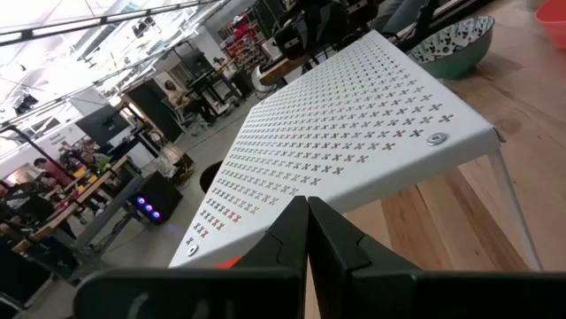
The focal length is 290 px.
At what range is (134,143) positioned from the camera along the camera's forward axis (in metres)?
4.60

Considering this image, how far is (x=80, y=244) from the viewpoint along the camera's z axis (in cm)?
335.7

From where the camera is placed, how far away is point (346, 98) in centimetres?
24.9

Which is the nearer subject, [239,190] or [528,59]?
[239,190]

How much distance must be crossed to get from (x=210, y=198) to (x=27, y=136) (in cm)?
510.7

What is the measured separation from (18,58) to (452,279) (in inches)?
231.25

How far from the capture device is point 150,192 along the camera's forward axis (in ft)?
11.58

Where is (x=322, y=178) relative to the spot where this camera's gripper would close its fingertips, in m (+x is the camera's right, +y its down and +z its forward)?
(0.013, -0.009, 0.067)

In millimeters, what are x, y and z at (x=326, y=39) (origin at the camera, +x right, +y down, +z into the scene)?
(72, -212, 495)

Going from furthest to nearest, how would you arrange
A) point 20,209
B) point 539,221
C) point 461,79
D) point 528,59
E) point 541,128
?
point 20,209 > point 461,79 > point 528,59 > point 541,128 > point 539,221

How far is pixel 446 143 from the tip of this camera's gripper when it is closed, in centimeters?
7.4

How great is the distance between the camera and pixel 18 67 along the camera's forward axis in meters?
4.14

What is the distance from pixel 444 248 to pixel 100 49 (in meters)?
5.74

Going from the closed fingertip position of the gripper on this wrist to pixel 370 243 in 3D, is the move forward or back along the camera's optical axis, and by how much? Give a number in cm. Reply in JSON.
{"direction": "back", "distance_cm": 4.0}

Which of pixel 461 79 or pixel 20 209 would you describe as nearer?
pixel 461 79

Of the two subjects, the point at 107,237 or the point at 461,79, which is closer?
the point at 461,79

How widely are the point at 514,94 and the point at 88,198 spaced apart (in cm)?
417.1

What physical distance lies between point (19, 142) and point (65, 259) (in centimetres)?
179.8

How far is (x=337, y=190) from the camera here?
0.16m

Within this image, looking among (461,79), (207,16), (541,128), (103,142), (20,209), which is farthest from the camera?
(207,16)

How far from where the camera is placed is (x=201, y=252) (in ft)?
0.64

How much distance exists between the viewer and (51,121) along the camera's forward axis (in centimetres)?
429.5

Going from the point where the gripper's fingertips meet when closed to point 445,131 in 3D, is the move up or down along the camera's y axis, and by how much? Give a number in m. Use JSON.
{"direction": "up", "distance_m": 0.034}

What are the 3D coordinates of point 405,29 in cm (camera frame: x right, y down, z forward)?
(29.8, -32.9, 70.6)

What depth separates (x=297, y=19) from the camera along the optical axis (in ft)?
1.70

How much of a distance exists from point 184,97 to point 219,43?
3.691 ft

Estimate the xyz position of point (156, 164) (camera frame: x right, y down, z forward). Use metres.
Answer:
(-2.043, 0.035, 4.511)
